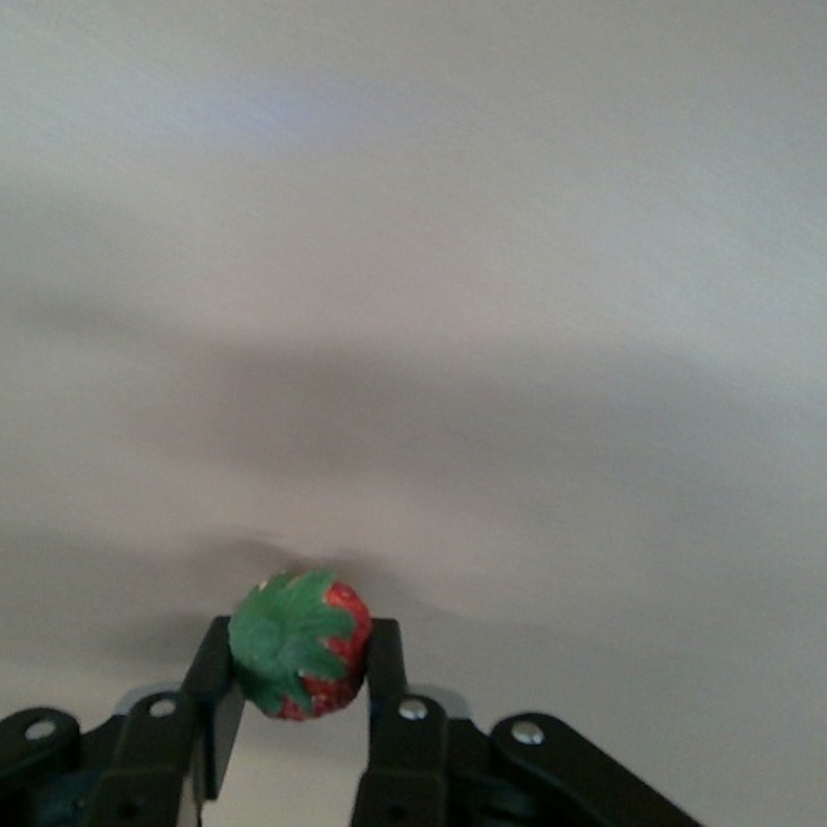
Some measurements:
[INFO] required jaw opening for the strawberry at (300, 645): 29 millimetres
